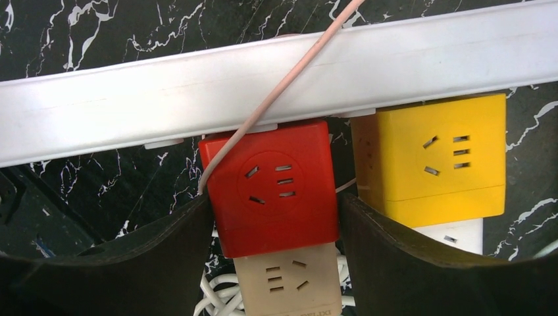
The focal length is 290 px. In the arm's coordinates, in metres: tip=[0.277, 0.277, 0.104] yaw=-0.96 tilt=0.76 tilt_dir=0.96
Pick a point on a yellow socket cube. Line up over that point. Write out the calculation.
Yellow socket cube: pixel (429, 147)
Going straight down, the gripper lands at: (275, 197)
Gap right in the picture ≈ 0.071 m
Gap up in the picture ≈ 0.028 m
Picture right, in the arm's axes = (cos(yaw), sin(yaw)) = (cos(-0.96), sin(-0.96)) = (0.574, -0.819)
Picture up, in the arm's axes = (-sin(yaw), cos(yaw)) = (0.819, 0.574)
Move = gap right × picture right + gap up × picture up = 0.071 × (0.574, -0.819) + 0.028 × (0.819, 0.574) = (0.064, -0.042) m
New position = tip + move = (0.277, 0.277) + (0.064, -0.042) = (0.341, 0.235) m
Distance to move = √(0.064² + (-0.042)²) = 0.077 m
Lined up before moving (within 0.02 m)? 0.077 ≥ 0.02, so no
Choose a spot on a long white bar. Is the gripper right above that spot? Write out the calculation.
Long white bar: pixel (479, 51)
Going straight down, the gripper lands at: (275, 197)
Gap right in the picture ≈ 0.084 m
Gap up in the picture ≈ 0.067 m
Picture right, in the arm's axes = (cos(yaw), sin(yaw)) = (cos(-0.96), sin(-0.96)) = (0.574, -0.819)
Picture up, in the arm's axes = (-sin(yaw), cos(yaw)) = (0.819, 0.574)
Move = gap right × picture right + gap up × picture up = 0.084 × (0.574, -0.819) + 0.067 × (0.819, 0.574) = (0.103, -0.030) m
New position = tip + move = (0.277, 0.277) + (0.103, -0.030) = (0.380, 0.247) m
Distance to move = √(0.103² + (-0.030)²) = 0.107 m
Lined up (within 0.02 m)? 0.107 ≥ 0.02, so no
